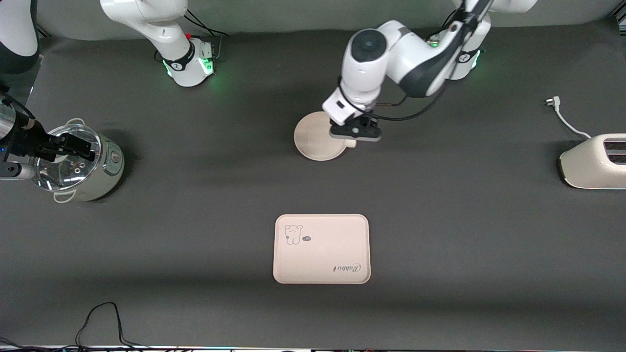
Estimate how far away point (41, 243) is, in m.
1.075
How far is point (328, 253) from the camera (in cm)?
101.8
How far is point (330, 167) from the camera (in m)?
1.124
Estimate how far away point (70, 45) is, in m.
1.368
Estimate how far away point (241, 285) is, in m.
0.998
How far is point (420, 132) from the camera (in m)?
1.152
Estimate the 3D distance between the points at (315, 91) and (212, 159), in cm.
46.3
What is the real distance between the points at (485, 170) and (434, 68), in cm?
62.8
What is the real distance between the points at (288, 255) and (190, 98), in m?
0.726
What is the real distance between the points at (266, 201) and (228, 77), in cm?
54.4
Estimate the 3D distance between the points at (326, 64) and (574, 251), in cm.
105.0
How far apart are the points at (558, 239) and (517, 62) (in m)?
0.684
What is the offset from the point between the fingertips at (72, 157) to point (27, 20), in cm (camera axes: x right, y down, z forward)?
11.2, -18.9, -23.7
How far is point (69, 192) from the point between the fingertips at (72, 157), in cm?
38.6
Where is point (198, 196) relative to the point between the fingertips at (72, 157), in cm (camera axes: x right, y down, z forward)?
13.8, 11.3, 39.6
